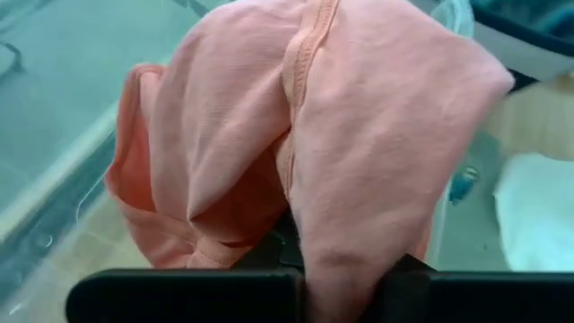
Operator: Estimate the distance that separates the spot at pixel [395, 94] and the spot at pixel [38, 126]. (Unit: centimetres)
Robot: Roughly 25.0cm.
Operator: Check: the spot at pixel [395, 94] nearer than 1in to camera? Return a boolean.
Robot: false
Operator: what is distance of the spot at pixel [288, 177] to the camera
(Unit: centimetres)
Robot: Its depth is about 7.6cm.
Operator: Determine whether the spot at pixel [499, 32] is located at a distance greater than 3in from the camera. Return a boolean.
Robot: true
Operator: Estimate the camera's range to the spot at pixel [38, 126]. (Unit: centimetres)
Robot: Close to 20.7cm.
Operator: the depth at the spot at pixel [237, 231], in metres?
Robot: About 0.094m.
